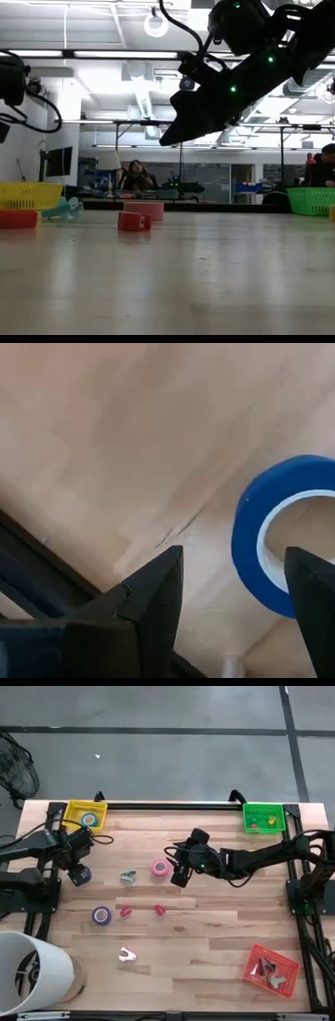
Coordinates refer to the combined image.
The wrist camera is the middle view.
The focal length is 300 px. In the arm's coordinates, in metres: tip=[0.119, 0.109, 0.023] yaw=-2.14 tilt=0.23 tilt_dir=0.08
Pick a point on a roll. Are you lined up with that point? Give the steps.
Roll: at (319, 535)
Spot straight below the gripper: (237, 556)
Gap right in the image ≈ 0.036 m
Gap up in the image ≈ 0.003 m
Image right, in the arm's axes = (cos(yaw), sin(yaw)) = (cos(-2.14), sin(-2.14)) = (-0.539, -0.842)
Image up, in the arm's axes = (-sin(yaw), cos(yaw)) = (0.842, -0.539)
Move = gap right × image right + gap up × image up = 0.036 × (-0.539, -0.842) + 0.003 × (0.842, -0.539) = (-0.017, -0.032) m
New position = tip + move = (0.119, 0.109) + (-0.017, -0.032) = (0.102, 0.077) m
Distance to move = √((-0.017)² + (-0.032)²) = 0.036 m
Lined up (within 0.02 m)? 0.036 ≥ 0.02, so no
